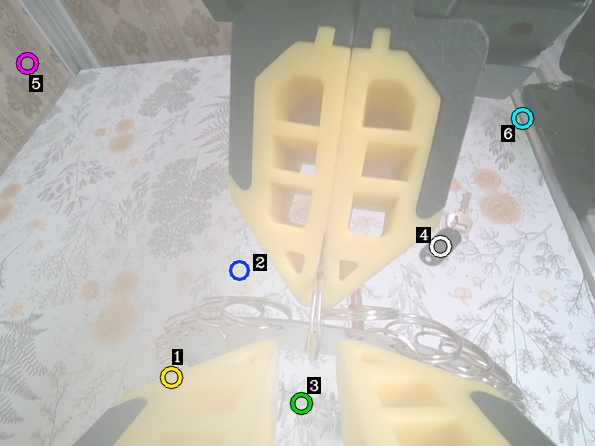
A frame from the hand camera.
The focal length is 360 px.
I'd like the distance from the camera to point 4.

It's 34.8 centimetres away.

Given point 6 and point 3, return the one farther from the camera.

Point 6 is the more distant one.

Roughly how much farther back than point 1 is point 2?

Estimated 29.7 centimetres.

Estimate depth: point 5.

It's roughly 61.0 centimetres from the lens.

